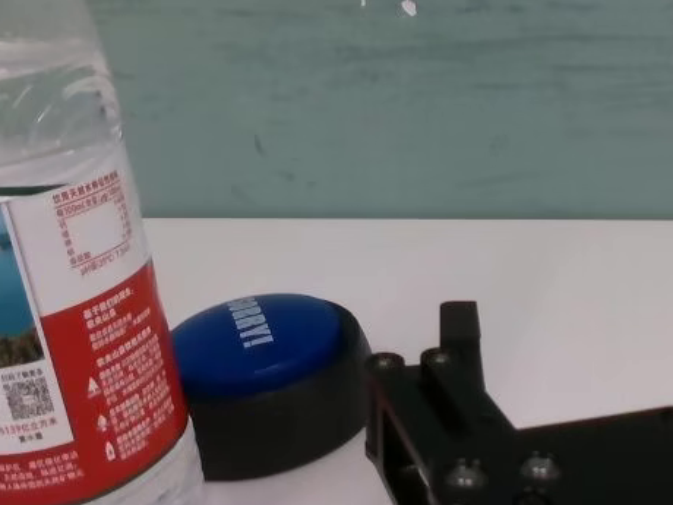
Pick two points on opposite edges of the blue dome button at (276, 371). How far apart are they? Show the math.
Physical size ≈ 6.7 cm
Edge pixels: (258, 296), (300, 465)
Size in the image = √((300 − 258)² + (465 − 296)²) = 174 px
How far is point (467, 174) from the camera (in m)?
0.51
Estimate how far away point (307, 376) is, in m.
0.30
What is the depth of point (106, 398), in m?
0.24
